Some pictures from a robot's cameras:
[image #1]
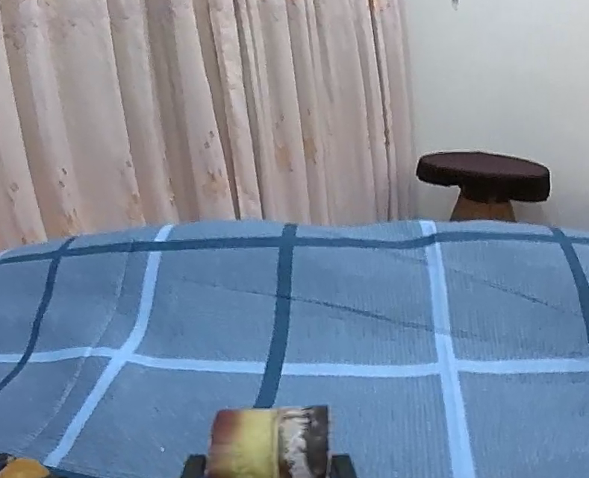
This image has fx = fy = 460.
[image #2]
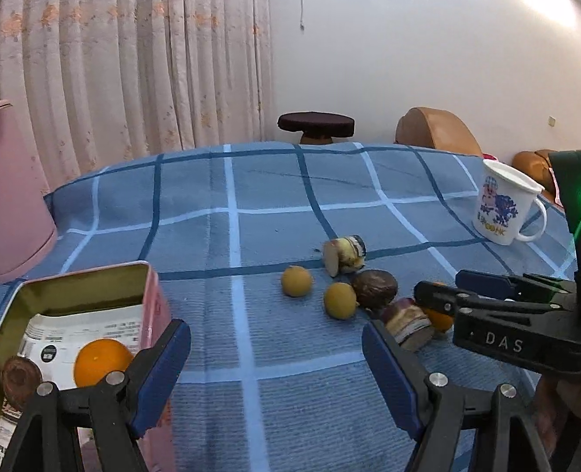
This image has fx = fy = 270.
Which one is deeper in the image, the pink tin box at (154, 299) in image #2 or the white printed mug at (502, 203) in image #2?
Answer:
It would be the white printed mug.
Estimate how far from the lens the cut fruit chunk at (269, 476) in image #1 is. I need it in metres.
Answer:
Around 0.09 m.
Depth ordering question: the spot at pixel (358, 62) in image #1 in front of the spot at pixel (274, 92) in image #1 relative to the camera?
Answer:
no
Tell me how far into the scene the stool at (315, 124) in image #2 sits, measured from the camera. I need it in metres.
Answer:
Roughly 1.91 m from the viewpoint.
